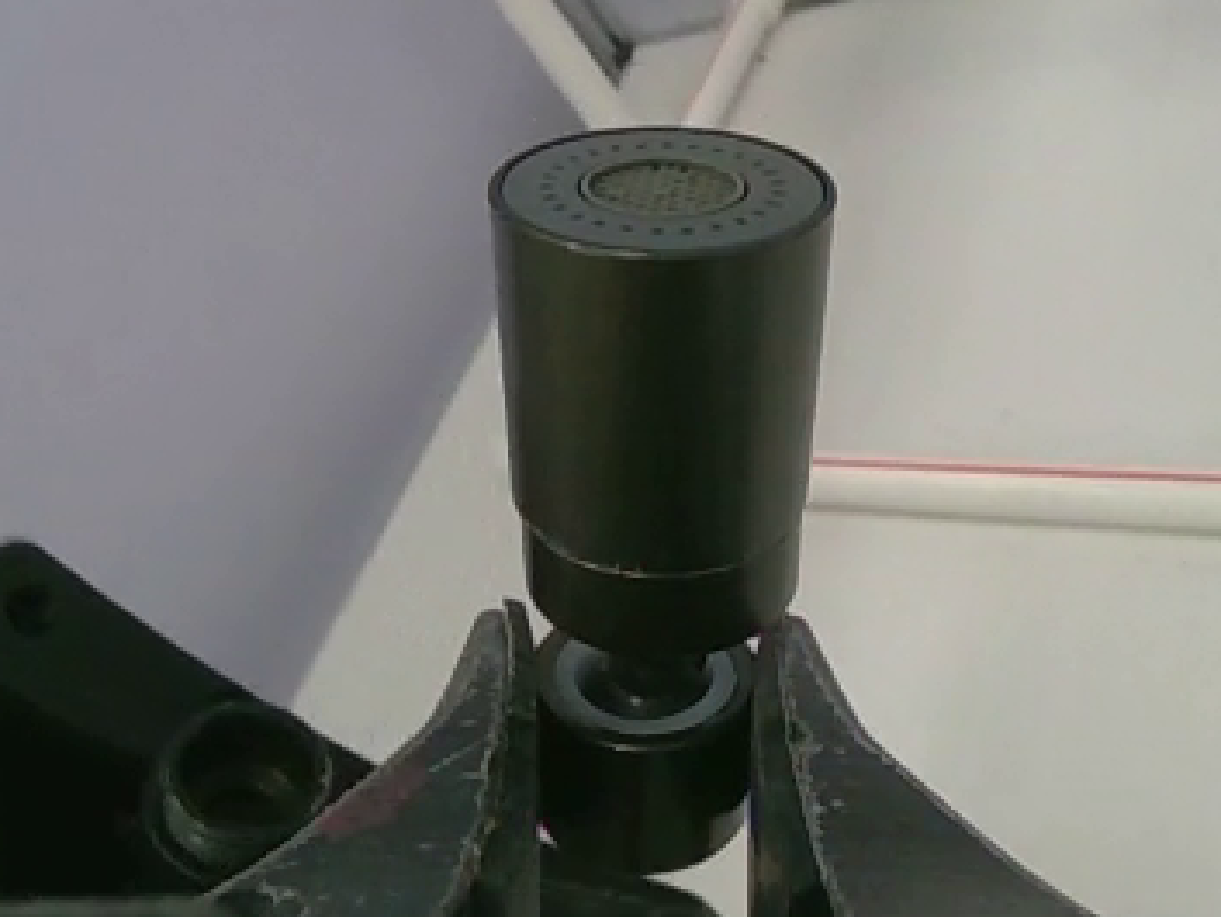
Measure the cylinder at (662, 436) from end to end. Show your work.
True span: about 4.5 cm
Edge pixels: (662, 129), (662, 652)
Apparent span = 652 - 129 = 523 px
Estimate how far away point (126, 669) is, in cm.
19.6
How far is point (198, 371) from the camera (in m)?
0.766
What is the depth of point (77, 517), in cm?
71.5
